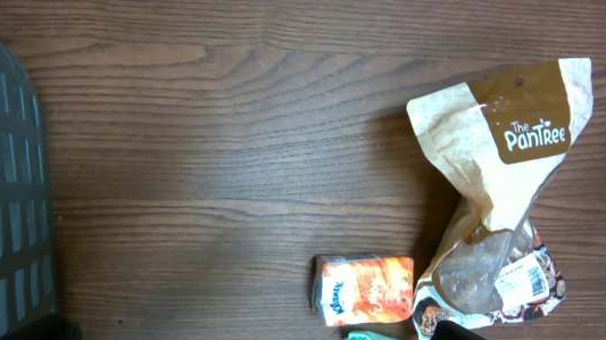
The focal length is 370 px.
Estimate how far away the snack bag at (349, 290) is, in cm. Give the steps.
True size ~ 7.9 cm
Opposite edges: (313, 290), (412, 290)
Apparent size = 412 - 313 = 99 px
Distance = focal length * true size / apparent size = 370 * 7.9 / 99 = 29.5 cm
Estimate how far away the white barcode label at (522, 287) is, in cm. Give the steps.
True size ~ 3.4 cm
Opposite edges: (513, 264), (528, 302)
Apparent size = sqrt((528 - 513)**2 + (302 - 264)**2) = 41 px
Distance = focal length * true size / apparent size = 370 * 3.4 / 41 = 30.7 cm
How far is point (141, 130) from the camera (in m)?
0.293
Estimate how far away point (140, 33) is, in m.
0.289
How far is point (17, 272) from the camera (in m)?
0.197
